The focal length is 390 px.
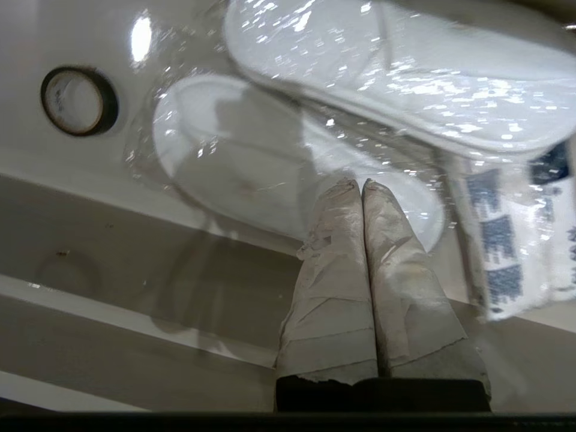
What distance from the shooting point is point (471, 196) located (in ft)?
0.987

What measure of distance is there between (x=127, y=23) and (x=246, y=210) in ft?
0.628

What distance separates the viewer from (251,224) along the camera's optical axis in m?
0.339

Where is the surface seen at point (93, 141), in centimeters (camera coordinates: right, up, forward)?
(-18.4, 7.0, 38.0)

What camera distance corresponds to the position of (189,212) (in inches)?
15.41

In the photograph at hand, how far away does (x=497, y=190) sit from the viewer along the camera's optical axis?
29.4cm

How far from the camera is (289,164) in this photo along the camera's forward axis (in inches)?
12.36

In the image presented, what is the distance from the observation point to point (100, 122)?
0.360m

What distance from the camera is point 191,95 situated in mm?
311

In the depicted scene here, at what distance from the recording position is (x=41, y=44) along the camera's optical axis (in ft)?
1.186

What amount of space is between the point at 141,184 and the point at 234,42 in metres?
0.175

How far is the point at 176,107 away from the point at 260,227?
0.390ft

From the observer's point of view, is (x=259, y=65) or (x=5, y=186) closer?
(x=259, y=65)

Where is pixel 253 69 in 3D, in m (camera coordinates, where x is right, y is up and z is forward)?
(-0.025, 0.106, 0.280)

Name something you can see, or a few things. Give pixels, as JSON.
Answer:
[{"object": "blue-printed packet", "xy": [519, 239]}]

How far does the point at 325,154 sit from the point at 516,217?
0.163 metres
